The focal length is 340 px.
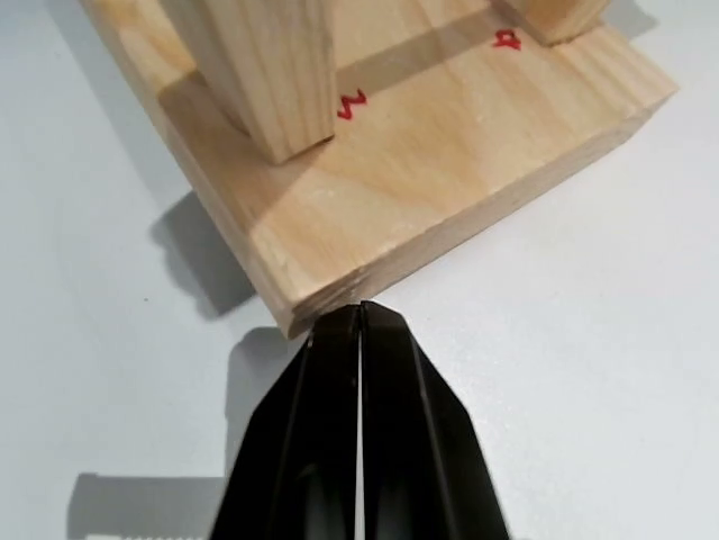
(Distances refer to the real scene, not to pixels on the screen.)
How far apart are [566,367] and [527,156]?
0.071m

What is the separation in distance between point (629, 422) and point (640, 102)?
0.110m

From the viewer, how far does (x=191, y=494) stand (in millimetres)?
100

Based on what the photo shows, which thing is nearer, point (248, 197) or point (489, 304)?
point (248, 197)

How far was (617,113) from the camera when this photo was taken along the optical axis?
0.117 m

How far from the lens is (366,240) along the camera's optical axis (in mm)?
90

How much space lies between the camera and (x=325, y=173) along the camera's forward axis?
95mm

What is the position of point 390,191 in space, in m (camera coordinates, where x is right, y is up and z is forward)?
(0.009, 0.028, 0.096)

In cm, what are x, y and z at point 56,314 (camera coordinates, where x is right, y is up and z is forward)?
(-10.1, -0.8, 11.4)

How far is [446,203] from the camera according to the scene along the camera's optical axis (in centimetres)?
9.8

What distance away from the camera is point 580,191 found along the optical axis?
140 mm

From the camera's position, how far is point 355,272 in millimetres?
90

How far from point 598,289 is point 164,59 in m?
0.165

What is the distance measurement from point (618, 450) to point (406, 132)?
0.121m

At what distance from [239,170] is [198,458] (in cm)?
8.6

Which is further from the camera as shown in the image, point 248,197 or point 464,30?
point 464,30

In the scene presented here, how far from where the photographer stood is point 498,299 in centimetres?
12.3

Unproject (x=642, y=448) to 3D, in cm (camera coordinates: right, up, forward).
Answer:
(9.2, -5.1, 11.0)

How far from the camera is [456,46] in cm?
11.8

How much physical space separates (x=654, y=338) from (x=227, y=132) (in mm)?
158
